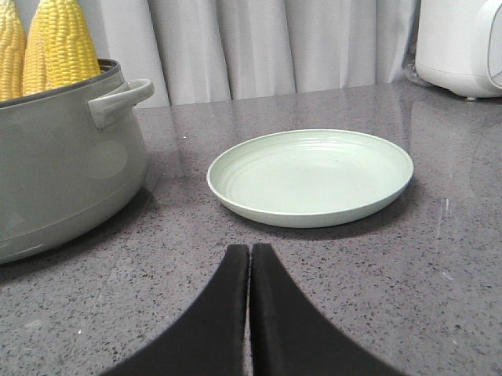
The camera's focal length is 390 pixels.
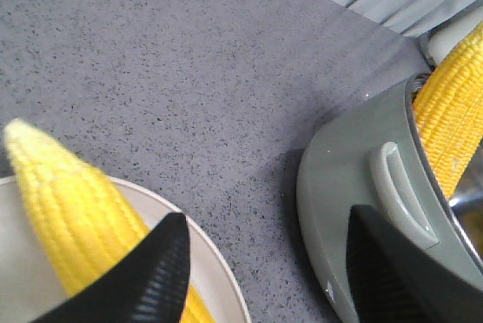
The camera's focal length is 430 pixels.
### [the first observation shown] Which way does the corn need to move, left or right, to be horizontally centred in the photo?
Right.

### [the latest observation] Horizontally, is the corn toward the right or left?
Right.

